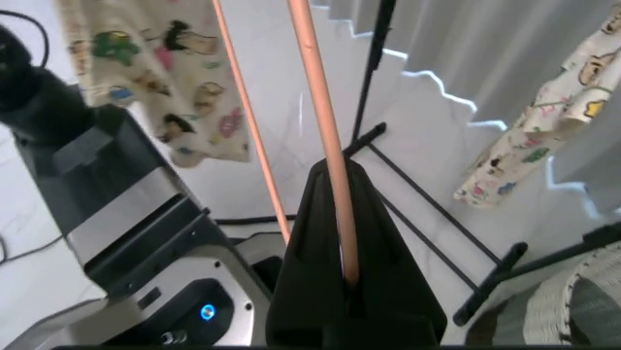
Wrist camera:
I'd like to know which is nearer the camera: the spot at (437, 20) or the spot at (255, 304).

the spot at (255, 304)

What depth does the camera see the spot at (214, 282) at (millimeters)?

356 mm

Using depth, how far is the spot at (458, 288) from the spot at (400, 63) (millimeters)?

1051 mm

What depth does the camera see the spot at (480, 51) at (millimeters)?

1231 mm

